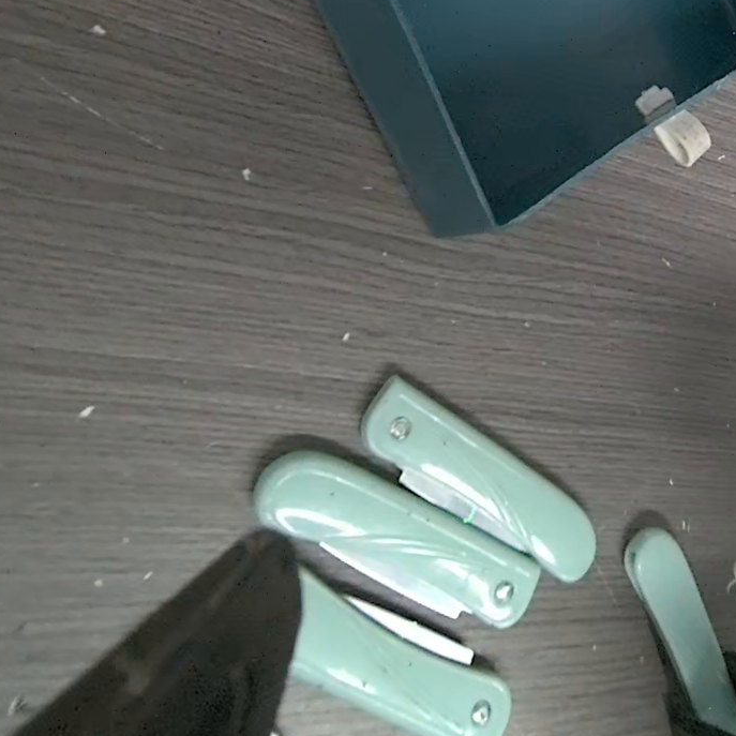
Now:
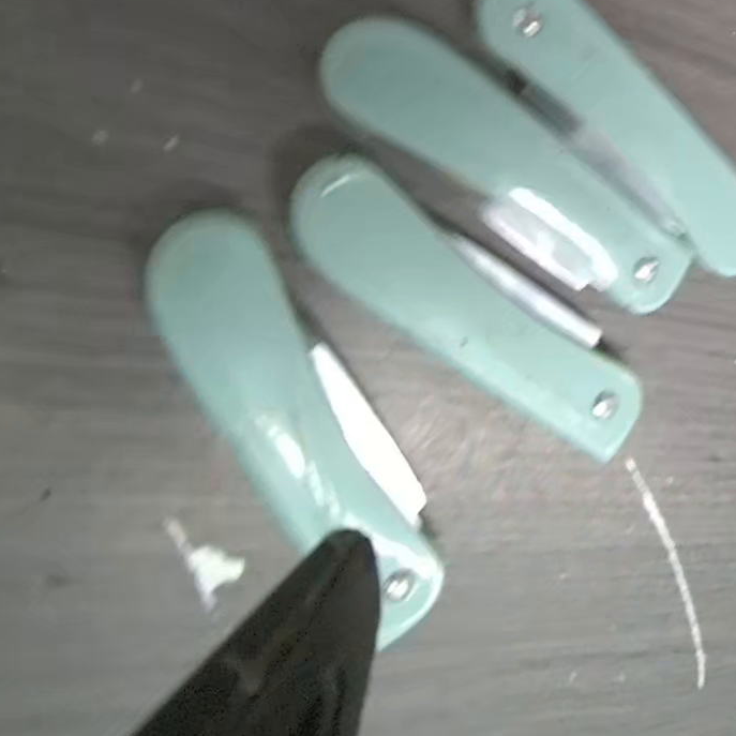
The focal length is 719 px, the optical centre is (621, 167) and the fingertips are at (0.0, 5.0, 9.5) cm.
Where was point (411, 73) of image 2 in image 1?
[317, 488]
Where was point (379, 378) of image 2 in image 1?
[299, 728]
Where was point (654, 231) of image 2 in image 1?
[507, 560]
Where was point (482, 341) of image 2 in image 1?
[379, 679]
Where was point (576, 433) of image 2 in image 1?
out of view
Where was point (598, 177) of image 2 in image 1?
[460, 529]
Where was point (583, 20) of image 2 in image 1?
[440, 418]
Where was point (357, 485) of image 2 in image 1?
out of view
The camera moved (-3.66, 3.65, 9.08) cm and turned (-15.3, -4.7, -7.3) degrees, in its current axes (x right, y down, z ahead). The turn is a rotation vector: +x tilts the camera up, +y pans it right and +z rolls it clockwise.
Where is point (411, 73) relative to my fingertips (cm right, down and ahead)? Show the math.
In image 1: (317, 488)
Lens distortion: small, but non-square pixels can throw off triangulation
Depth by eye ~ 14.8 cm
Right of the camera = (x - centre x) * depth / focal length = (411 - 621) * 14.8 / 719 = -4.3 cm
Down from the camera = (y - centre y) * depth / focal length = (73 - 167) * 14.8 / 719 = -1.9 cm
From the fingertips = (right, down, depth) - fingertips = (-4.3, -1.9, 14.8) - (0.0, 5.0, 9.5) = (-4.3, -6.9, 5.3) cm
Would closing now pinch that exact spot? no
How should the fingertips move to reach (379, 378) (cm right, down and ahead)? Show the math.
In image 1: (299, 728)
Lens distortion: small, but non-square pixels can throw off triangulation
Depth by eye ~ 15.9 cm
Right of the camera ~ -5.4 cm
Down from the camera ~ 4.4 cm
From the fingertips = (right, down, depth) - fingertips = (-5.4, 4.4, 15.9) - (0.0, 5.0, 9.5) = (-5.4, -0.6, 6.4) cm
Would closing now pinch that exact spot? no
